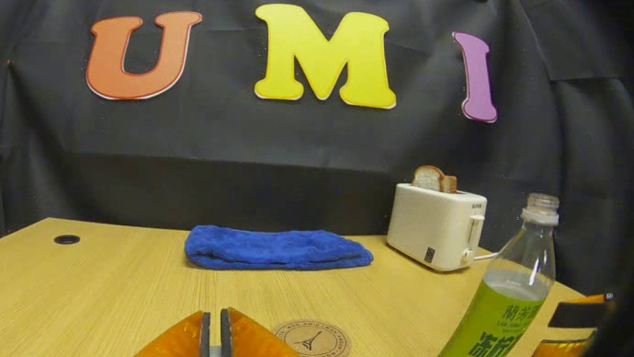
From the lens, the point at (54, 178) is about 49.1 centimeters away.
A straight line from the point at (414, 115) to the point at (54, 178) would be 88.6 centimeters long.
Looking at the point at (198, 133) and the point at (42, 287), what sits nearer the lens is the point at (42, 287).
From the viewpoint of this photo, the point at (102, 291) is 26.5 centimeters away.
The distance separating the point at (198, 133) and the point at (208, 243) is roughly 28.1 centimeters.
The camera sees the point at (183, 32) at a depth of 57.6 centimeters.
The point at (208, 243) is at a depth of 41.7 centimeters.
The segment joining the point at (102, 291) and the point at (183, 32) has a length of 65.2 centimeters.
